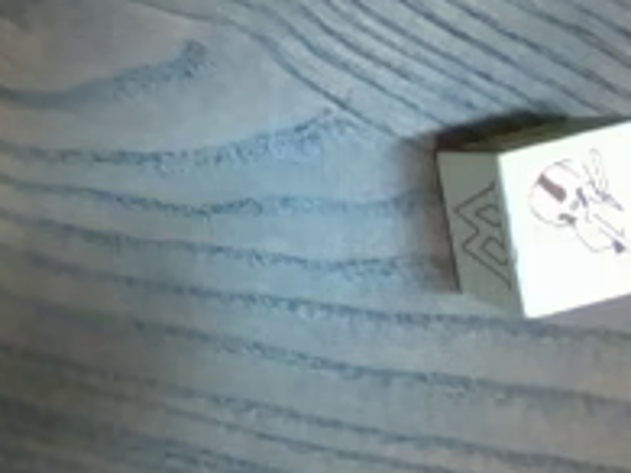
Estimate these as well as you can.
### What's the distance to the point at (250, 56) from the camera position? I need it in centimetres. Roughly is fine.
21 centimeters

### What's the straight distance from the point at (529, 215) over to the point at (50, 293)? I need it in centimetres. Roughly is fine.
9 centimeters

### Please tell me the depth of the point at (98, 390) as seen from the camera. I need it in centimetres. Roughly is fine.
21 centimeters

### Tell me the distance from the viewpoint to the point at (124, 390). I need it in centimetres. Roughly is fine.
21 centimeters

